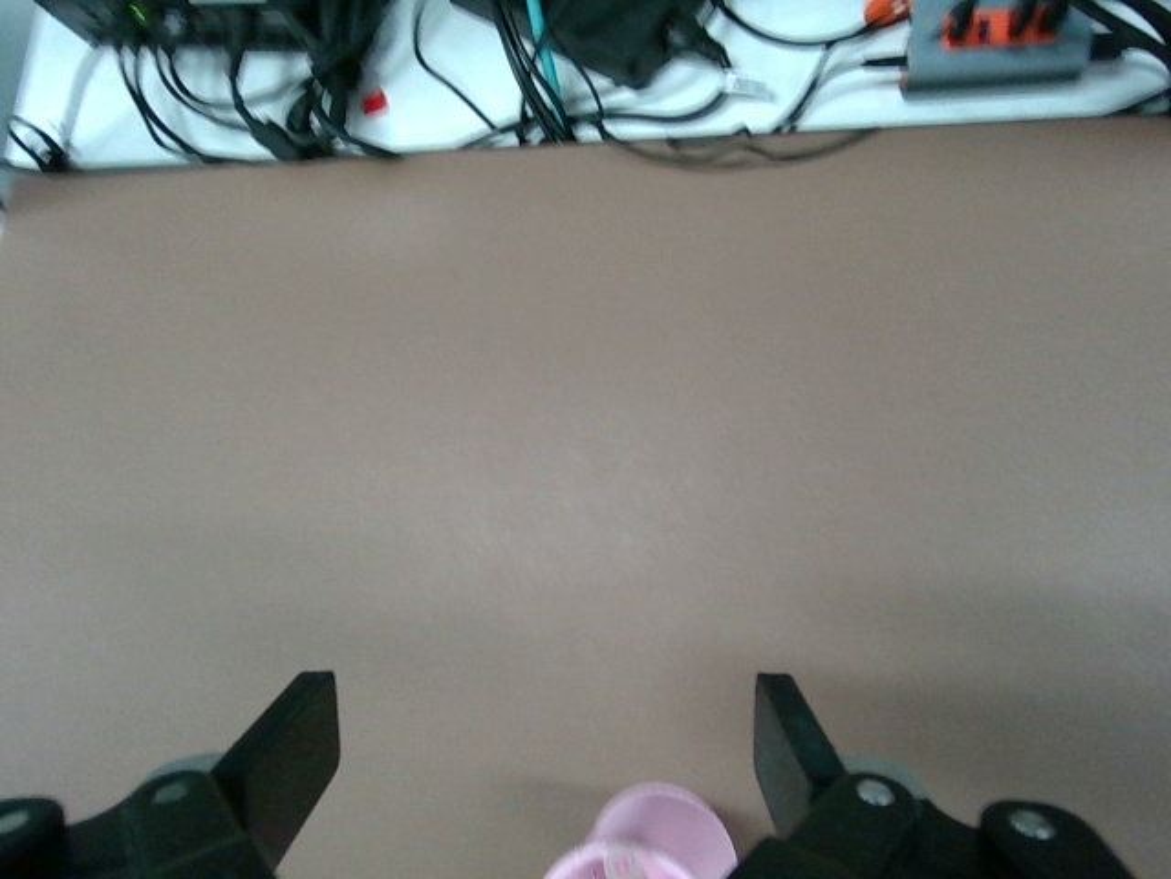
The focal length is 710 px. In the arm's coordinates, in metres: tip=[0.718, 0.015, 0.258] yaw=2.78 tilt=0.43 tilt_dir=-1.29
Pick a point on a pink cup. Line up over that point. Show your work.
Pink cup: at (655, 832)
Where the gripper would land: (696, 662)
Error right in the picture ≈ -0.014 m
Error up in the picture ≈ -0.074 m
Picture right, in the arm's axes = (cos(yaw), sin(yaw)) = (cos(2.78), sin(2.78)) = (-0.935, 0.354)
Picture up, in the arm's axes = (-sin(yaw), cos(yaw)) = (-0.354, -0.935)
Move = error right × picture right + error up × picture up = -0.014 × (-0.935, 0.354) + (-0.074) × (-0.354, -0.935) = (0.039, 0.064) m
New position = tip + move = (0.718, 0.015) + (0.039, 0.064) = (0.757, 0.079) m
Length of the move = √(0.039² + 0.064²) = 0.075 m
Already lined up (within 0.02 m)? 0.075 ≥ 0.02, so no
